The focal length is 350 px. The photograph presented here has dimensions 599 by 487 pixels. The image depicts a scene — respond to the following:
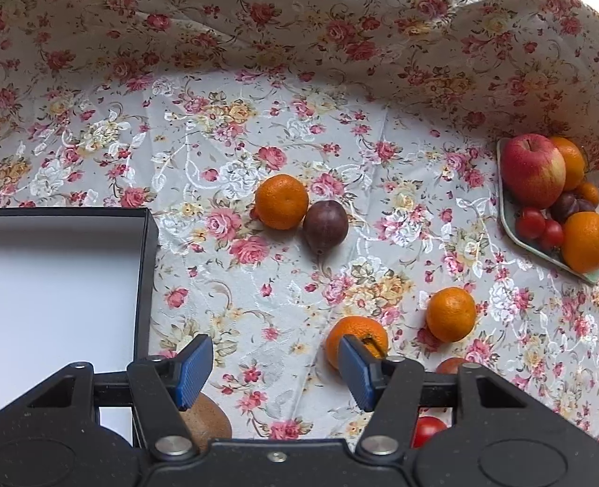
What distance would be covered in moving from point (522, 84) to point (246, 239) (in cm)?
32.2

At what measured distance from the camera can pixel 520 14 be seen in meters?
0.238

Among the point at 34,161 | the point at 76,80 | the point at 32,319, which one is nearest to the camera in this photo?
the point at 32,319

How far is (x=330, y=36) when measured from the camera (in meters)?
0.299

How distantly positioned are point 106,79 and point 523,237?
18.14 inches

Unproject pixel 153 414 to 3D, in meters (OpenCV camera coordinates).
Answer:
(-0.032, 0.037, 0.065)

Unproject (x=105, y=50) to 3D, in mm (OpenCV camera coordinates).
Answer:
(-200, -208, 288)

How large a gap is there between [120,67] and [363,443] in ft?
1.279

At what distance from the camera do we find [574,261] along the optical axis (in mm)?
288

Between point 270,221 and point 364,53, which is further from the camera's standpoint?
point 364,53

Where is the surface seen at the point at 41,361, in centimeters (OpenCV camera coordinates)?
(-19.1, 8.6, 19.7)

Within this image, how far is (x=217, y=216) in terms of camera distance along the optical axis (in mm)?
266

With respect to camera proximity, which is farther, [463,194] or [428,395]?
[463,194]

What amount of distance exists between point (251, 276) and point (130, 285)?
89 millimetres

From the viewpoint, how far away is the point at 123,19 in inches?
10.15

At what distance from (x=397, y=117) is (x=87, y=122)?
314 mm

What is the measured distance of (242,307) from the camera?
243 millimetres

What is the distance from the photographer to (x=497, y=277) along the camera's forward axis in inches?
11.36

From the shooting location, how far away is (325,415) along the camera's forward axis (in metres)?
0.224

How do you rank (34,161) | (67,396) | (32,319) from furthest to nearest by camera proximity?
(34,161) > (32,319) > (67,396)

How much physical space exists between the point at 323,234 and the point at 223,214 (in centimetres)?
8.0

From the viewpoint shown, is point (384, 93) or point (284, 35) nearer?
point (284, 35)

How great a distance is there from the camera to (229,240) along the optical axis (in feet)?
0.853
